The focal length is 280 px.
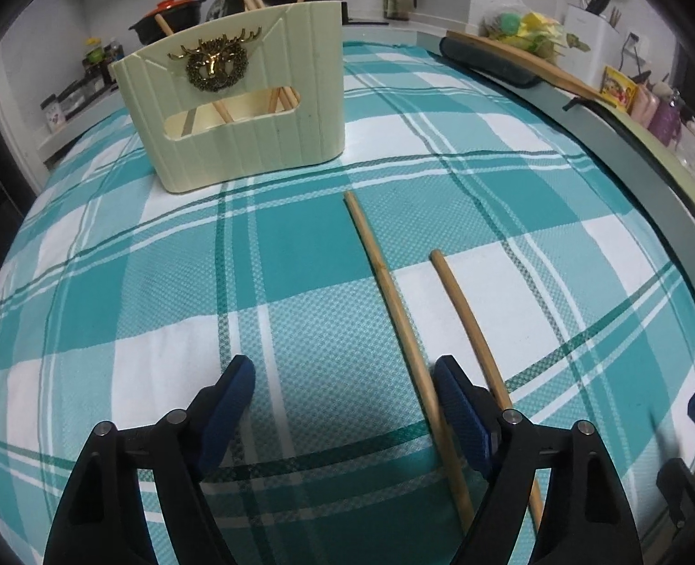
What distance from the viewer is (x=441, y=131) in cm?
22.9

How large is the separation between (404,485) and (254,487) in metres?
0.06

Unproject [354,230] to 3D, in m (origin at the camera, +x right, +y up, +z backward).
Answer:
(0.004, 0.030, -0.160)

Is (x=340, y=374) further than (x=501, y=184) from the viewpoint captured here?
No

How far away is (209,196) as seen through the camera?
182 mm

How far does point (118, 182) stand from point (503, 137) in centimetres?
41.1

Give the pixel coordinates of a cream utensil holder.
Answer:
(239,106)

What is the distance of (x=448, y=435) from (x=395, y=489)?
3.1 cm

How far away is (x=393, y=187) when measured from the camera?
0.593ft

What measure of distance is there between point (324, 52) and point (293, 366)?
17.7cm

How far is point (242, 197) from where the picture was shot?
0.18m

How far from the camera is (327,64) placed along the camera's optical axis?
0.448ft

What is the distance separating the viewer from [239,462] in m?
0.09

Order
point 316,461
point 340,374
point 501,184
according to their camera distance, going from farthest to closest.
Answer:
1. point 501,184
2. point 340,374
3. point 316,461

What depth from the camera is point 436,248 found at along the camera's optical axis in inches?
6.02

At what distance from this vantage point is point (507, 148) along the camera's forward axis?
22.1cm

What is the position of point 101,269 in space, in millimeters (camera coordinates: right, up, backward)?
(-183, 10, -150)

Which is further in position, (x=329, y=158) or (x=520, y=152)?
(x=520, y=152)
